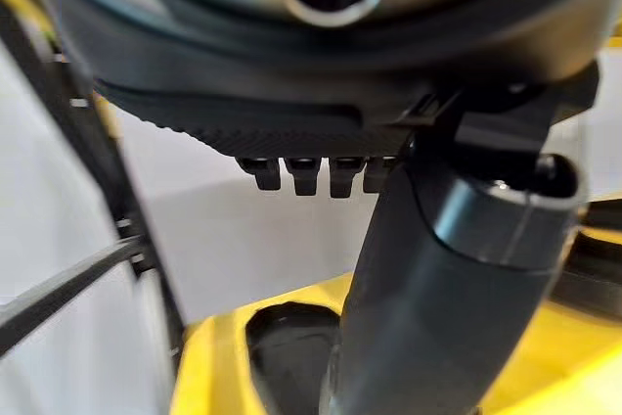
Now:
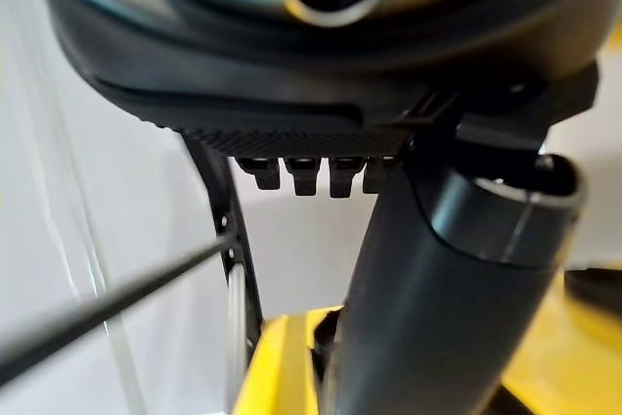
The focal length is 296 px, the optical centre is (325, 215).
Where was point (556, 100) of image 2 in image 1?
on the gripper
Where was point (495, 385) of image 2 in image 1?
on the gripper
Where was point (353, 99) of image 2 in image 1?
on the gripper
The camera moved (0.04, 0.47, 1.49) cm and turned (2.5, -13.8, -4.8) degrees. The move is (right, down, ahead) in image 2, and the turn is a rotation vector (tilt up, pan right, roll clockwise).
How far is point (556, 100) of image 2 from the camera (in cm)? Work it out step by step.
Match in image 1: it moves with the camera, so can't triangulate
Depth by eye ≈ 5.3 cm
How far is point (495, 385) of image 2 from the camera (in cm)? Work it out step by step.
Match in image 1: it moves with the camera, so can't triangulate
Depth by eye ≈ 6.9 cm
